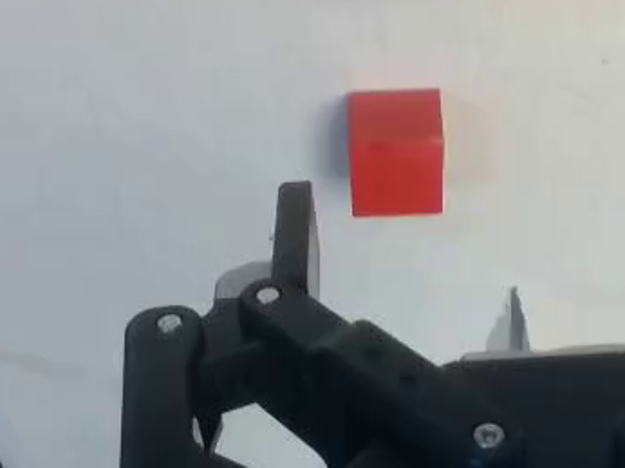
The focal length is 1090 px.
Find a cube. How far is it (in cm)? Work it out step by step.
Position in the image: (396, 127)
Edges: (394, 90), (399, 213)
Span in the image = √((399 - 394)² + (213 - 90)²) = 123 px
Actual span ≈ 6.7 cm
Depth = focal length · actual span / span in the image = 1090 · 6.7 / 123 = 59.4 cm
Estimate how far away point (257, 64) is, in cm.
58.8
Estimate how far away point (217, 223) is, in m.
0.667
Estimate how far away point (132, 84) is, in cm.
59.6
